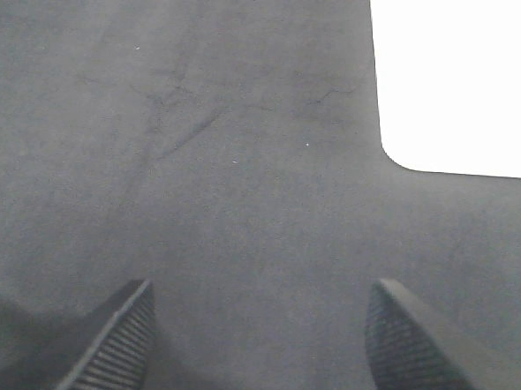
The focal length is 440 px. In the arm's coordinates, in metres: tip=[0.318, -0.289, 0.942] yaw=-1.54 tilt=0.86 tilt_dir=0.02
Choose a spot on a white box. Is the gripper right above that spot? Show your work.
White box: at (460, 78)
Where the gripper would land: (248, 388)
Offset right in the picture ≈ 0.220 m
Offset up in the picture ≈ 0.303 m
Picture right, in the arm's axes = (cos(yaw), sin(yaw)) = (cos(-1.54), sin(-1.54)) = (0.031, -1.000)
Picture up, in the arm's axes = (-sin(yaw), cos(yaw)) = (1.000, 0.031)
Move = offset right * picture right + offset up * picture up = 0.220 * (0.031, -1.000) + 0.303 * (1.000, 0.031) = (0.310, -0.211) m
Goal = tip + move = (0.318, -0.289) + (0.310, -0.211) = (0.628, -0.500) m
Length of the move = sqrt(0.310^2 + (-0.211)^2) = 0.375 m
Lined up (within 0.02 m)? 0.375 >= 0.02, so no
